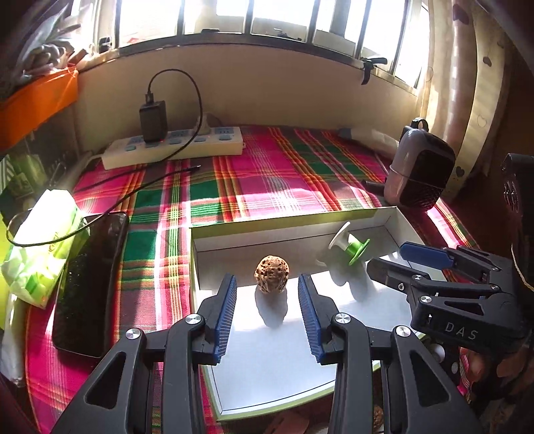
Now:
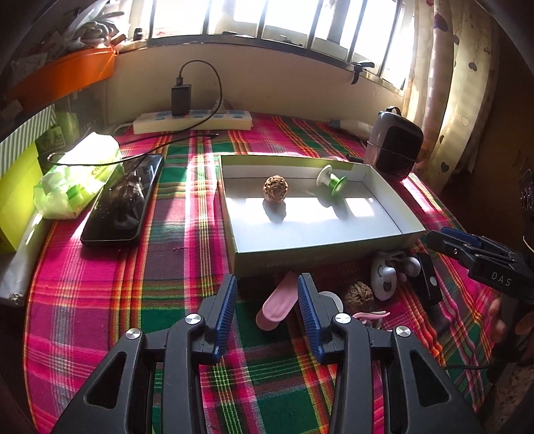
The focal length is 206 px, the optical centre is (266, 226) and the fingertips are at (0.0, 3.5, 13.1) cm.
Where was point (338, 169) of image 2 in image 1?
[357, 219]
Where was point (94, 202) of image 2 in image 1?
[57, 290]
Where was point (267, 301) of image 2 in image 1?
out of view
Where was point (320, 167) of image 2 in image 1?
[334, 222]
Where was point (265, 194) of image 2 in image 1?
[258, 285]
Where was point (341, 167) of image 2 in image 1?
[361, 216]
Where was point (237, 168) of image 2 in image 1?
[218, 239]
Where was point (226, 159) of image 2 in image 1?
[202, 231]
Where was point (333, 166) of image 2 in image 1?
[352, 218]
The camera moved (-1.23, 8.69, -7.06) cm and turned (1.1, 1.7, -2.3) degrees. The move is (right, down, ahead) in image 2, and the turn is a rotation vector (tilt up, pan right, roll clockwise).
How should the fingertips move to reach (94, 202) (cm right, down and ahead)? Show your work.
In image 1: (57, 290)
Lens distortion: too large to triangulate
Depth ≈ 18.1 cm
Right of the camera ≈ -20.6 cm
Down from the camera ≈ -2.9 cm
Offset = (right, down, depth) − fingertips = (-20.6, -2.9, 18.1) − (0.0, 3.5, 13.1) = (-20.6, -6.4, 5.0) cm
Would closing now pinch that exact spot? no
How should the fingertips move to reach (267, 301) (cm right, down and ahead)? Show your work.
In image 1: out of view, so can't triangulate
Depth ≈ 13.4 cm
Right of the camera ≈ 0.0 cm
Down from the camera ≈ 5.1 cm
Offset = (right, down, depth) − fingertips = (0.0, 5.1, 13.4) − (0.0, 3.5, 13.1) = (0.0, 1.6, 0.3) cm
Would closing now pinch that exact spot? maybe
